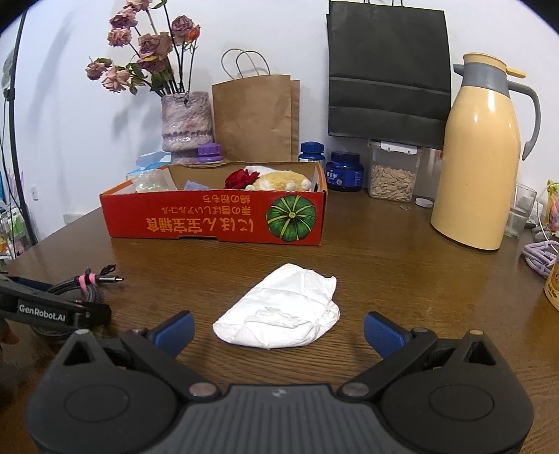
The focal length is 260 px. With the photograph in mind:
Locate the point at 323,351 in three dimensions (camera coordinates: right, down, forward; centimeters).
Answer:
(3.1, 7.2, 17.6)

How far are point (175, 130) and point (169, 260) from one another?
395 millimetres

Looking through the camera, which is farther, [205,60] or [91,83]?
[91,83]

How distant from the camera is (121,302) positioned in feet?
0.709

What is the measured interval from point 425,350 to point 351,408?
0.127 feet

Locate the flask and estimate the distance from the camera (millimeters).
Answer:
(479,157), 268 millimeters

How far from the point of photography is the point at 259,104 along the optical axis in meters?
0.509

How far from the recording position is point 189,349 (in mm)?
174

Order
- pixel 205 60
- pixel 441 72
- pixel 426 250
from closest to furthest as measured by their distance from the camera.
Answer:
pixel 426 250 → pixel 441 72 → pixel 205 60

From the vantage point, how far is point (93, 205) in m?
0.883

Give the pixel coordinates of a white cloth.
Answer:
[279, 320]

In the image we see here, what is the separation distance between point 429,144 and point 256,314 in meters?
0.460

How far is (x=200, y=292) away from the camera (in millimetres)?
236

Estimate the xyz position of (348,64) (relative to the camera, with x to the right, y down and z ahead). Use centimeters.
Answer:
(13.2, -36.6, 39.7)

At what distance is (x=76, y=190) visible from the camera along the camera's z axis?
0.871m

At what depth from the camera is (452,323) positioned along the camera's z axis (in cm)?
19.0

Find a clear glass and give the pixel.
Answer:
[522, 209]

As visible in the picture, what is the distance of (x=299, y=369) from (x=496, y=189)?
1.183 feet

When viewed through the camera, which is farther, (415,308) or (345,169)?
(345,169)

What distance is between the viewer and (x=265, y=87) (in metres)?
0.490
